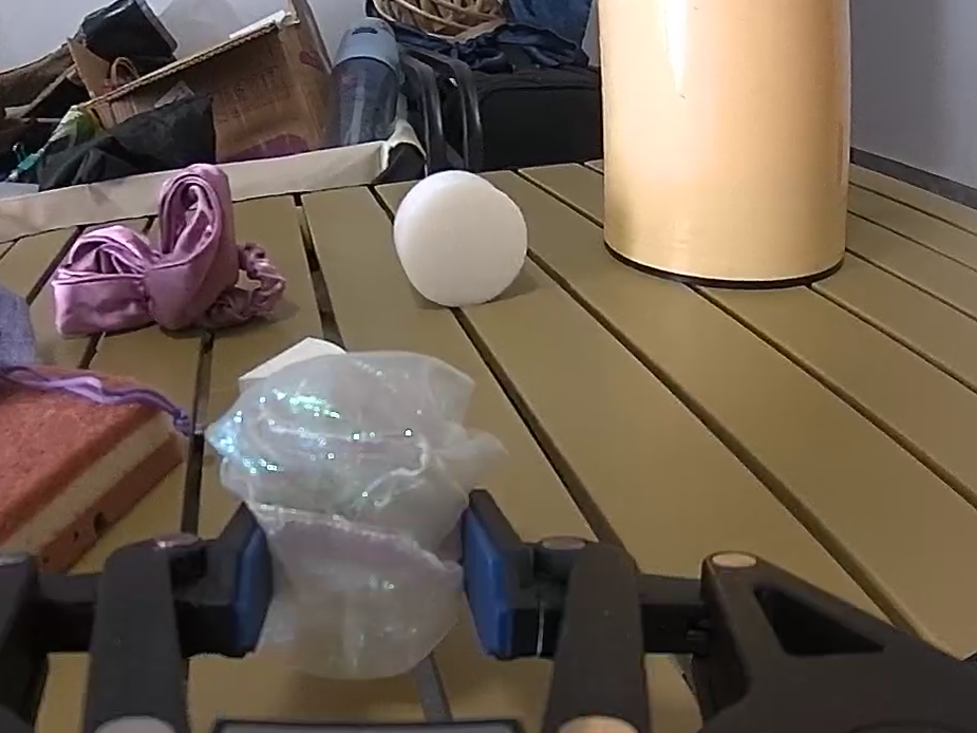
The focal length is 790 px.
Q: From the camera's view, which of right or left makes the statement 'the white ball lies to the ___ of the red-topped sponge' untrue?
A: Left
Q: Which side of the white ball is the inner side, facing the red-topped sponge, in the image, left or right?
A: Left
